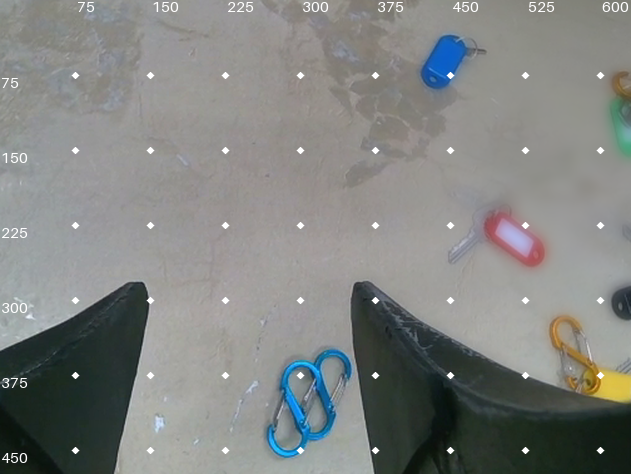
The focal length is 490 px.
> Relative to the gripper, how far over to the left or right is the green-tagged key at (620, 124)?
281 millimetres to the right
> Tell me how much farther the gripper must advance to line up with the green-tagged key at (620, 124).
Around 222 millimetres
